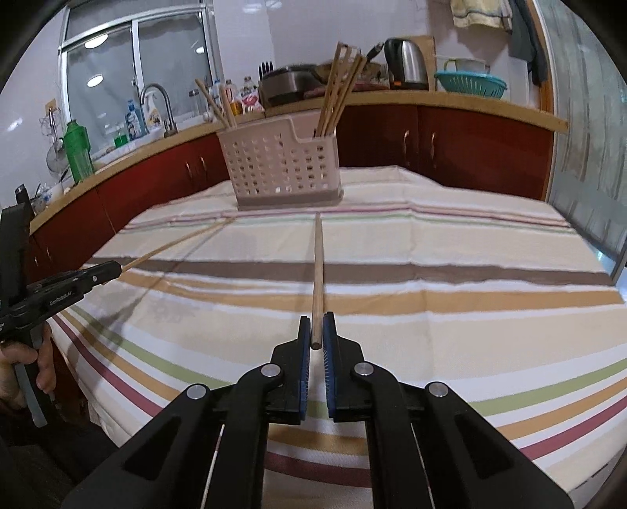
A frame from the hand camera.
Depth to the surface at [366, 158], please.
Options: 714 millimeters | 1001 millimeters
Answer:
714 millimeters
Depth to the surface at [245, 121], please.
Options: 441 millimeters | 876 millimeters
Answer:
876 millimeters
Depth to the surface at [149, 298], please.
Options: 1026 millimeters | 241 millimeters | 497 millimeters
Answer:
241 millimeters
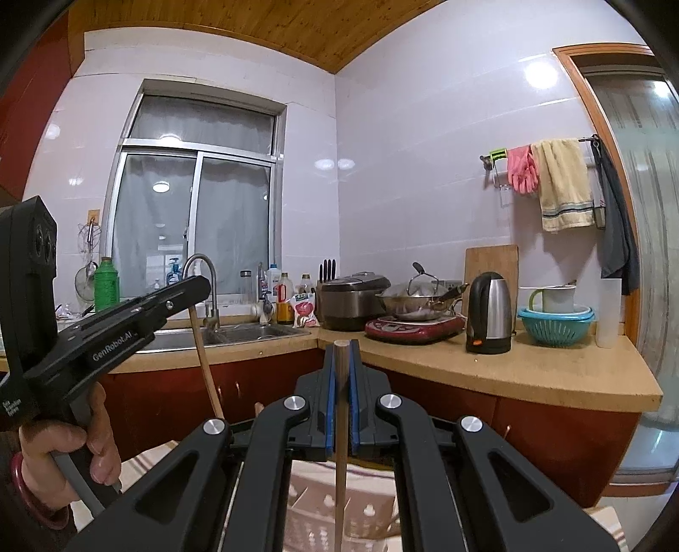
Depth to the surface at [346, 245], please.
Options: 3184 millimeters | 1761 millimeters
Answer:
1761 millimeters
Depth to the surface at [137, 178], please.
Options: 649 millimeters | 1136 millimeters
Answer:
1136 millimeters
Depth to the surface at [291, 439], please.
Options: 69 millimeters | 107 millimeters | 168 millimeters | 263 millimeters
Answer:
69 millimeters
